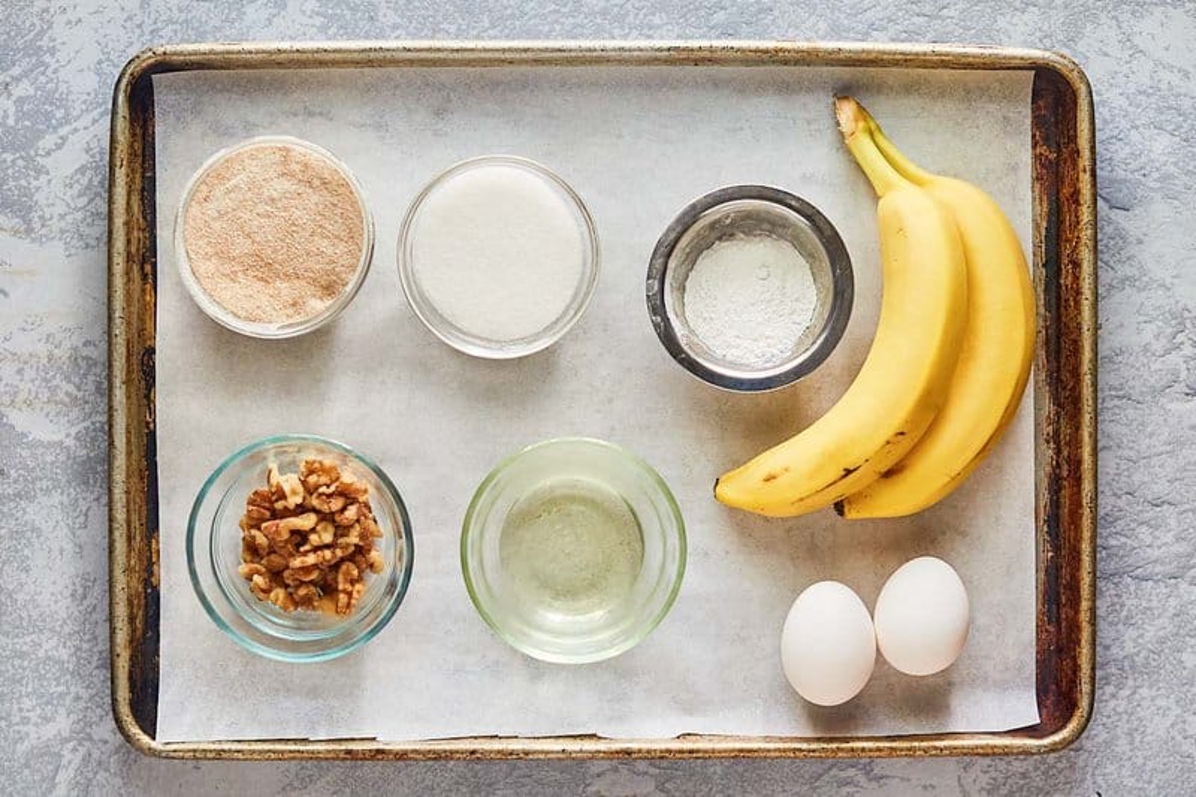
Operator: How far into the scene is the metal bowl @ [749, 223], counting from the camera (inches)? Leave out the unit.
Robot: 33.2
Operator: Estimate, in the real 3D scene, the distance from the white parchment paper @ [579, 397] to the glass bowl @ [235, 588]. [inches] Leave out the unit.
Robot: 7.1
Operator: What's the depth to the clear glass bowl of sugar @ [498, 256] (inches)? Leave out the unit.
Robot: 33.1
